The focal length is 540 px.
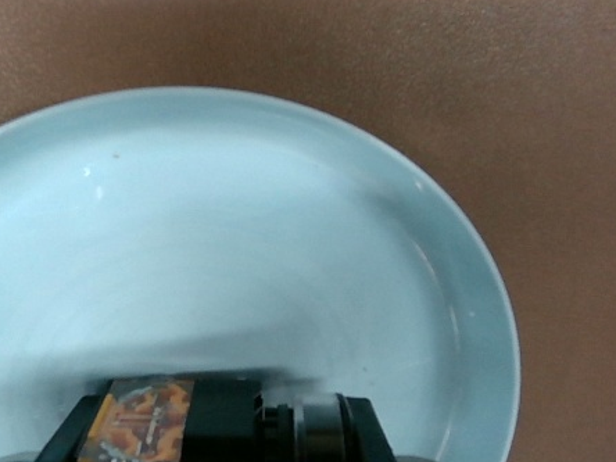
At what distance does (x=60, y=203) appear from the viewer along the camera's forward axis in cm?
12.7

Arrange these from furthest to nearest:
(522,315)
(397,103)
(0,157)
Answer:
1. (522,315)
2. (397,103)
3. (0,157)

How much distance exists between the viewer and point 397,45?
142 millimetres

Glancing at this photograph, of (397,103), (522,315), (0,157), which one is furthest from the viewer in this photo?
(522,315)

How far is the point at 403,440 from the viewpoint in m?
0.17

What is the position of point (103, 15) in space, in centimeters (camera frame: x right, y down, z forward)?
(-4.8, -5.1, 12.3)

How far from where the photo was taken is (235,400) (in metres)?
0.14

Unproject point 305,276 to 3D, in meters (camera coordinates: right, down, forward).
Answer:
(-0.001, 0.013, 0.150)

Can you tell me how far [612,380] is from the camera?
194mm

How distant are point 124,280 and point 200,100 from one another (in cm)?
5.3

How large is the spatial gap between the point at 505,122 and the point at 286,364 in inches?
3.65

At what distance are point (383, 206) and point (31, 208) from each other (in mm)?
89

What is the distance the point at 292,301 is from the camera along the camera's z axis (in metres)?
0.15

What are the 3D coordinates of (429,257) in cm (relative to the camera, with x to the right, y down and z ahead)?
(3.3, 0.7, 15.1)

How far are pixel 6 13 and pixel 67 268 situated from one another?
0.06 metres

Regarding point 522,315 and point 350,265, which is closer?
point 350,265

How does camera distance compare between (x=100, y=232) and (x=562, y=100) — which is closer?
(x=100, y=232)

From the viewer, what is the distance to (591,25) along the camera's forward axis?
15.4cm

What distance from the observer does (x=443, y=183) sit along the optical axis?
157 mm

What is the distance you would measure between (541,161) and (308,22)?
0.261 feet

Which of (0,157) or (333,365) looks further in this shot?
(333,365)

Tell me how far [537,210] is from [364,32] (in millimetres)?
75

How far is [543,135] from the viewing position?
0.524 ft
